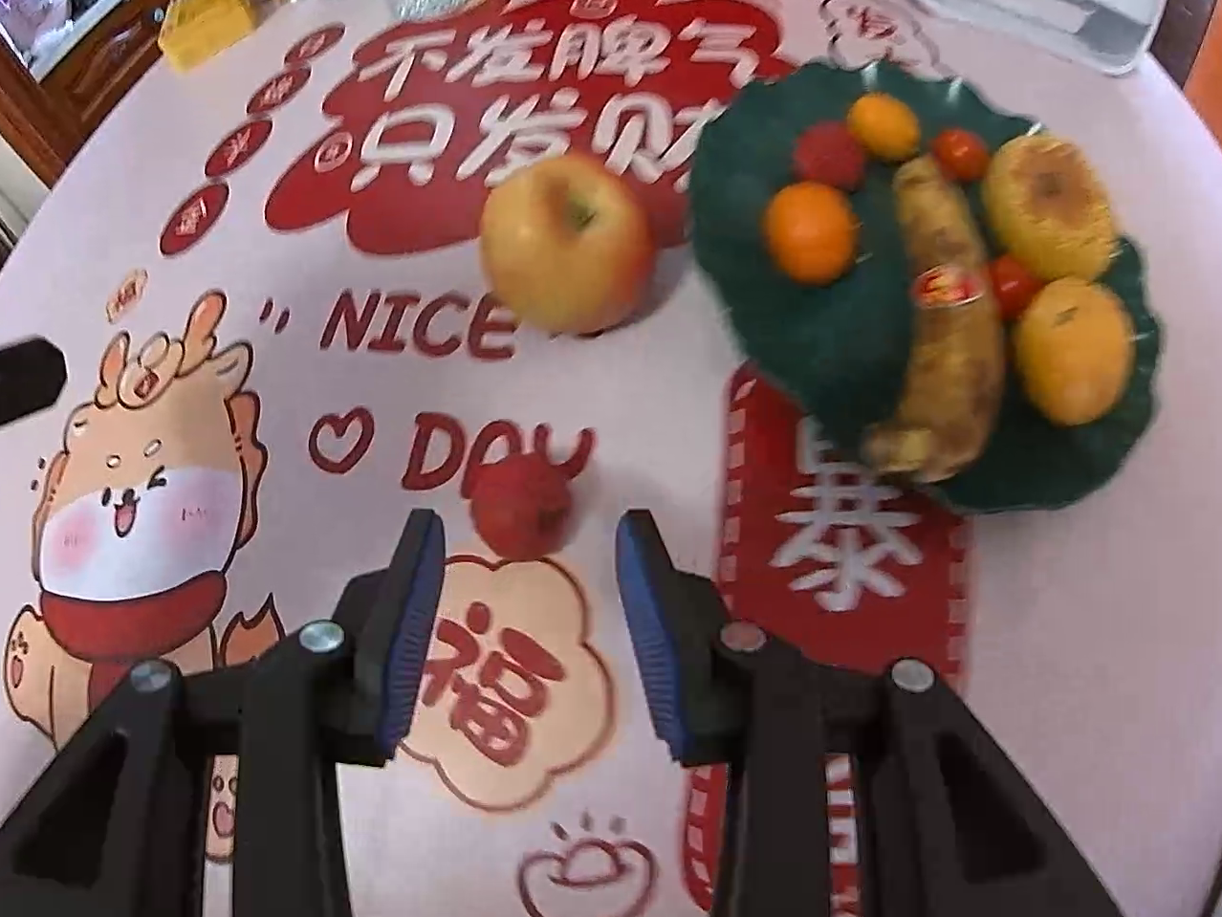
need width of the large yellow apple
Around 6.0 cm, I'd say.

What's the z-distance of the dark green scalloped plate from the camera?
About 19.3 cm.

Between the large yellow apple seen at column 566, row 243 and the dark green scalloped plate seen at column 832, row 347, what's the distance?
10.4 cm

